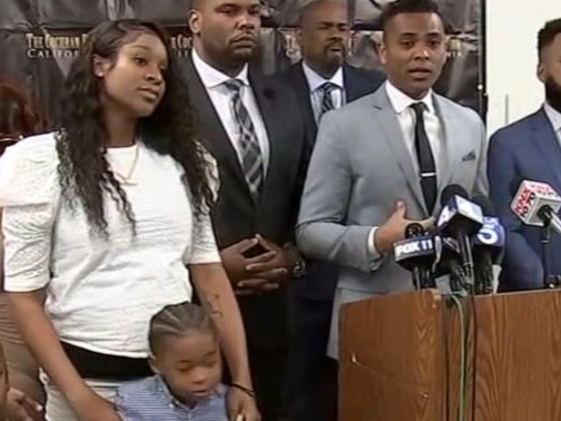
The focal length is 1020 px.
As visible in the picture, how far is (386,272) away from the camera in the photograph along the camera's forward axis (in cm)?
255

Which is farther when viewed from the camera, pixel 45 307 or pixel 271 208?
pixel 271 208

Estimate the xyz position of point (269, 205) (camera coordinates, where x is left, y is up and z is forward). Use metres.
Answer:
(0.03, 0.01, 2.93)

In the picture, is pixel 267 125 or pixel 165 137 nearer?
pixel 165 137

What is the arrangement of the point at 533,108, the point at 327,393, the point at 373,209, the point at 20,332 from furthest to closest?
the point at 533,108 → the point at 327,393 → the point at 373,209 → the point at 20,332

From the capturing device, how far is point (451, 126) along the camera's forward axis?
2.62 m

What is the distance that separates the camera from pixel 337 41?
3.53 metres

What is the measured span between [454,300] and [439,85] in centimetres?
230

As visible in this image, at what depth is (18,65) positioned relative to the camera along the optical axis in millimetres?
3458

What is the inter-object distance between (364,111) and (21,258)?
1.07 m

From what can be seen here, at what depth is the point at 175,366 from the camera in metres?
1.82

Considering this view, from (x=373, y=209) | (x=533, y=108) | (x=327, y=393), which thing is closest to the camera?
(x=373, y=209)

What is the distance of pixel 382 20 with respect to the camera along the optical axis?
2.72 metres

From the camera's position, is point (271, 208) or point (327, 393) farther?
point (327, 393)

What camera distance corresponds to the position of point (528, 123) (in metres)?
2.81

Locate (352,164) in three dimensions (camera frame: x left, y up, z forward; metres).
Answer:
(-0.18, 0.11, 2.54)

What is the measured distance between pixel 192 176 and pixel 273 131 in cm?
101

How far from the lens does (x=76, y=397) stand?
1795mm

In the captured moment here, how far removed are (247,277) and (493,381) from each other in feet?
3.22

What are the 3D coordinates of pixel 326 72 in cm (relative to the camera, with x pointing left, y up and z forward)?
(-15, 45, 340)

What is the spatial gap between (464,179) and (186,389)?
1063 mm

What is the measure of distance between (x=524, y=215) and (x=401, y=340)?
39cm

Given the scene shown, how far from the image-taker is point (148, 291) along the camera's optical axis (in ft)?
6.16
